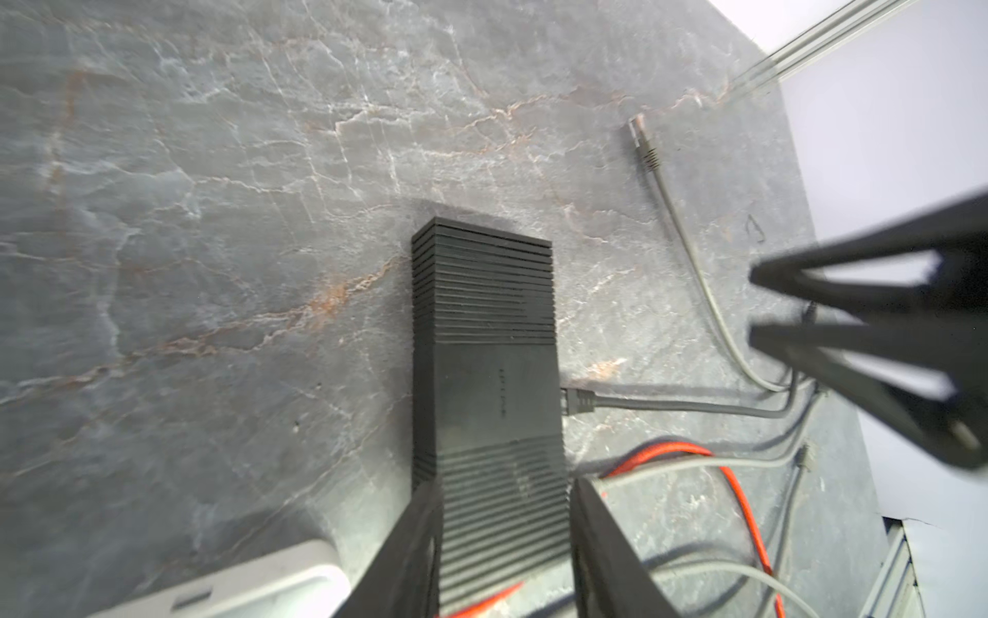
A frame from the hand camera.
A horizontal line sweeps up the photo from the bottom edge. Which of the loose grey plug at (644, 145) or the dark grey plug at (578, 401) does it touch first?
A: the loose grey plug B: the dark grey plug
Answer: B
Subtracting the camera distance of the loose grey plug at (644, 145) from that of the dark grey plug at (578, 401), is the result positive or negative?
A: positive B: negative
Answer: B
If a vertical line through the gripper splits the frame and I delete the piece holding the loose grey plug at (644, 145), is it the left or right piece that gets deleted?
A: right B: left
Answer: A
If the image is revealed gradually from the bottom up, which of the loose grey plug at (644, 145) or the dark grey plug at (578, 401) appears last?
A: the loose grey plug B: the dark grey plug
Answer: A
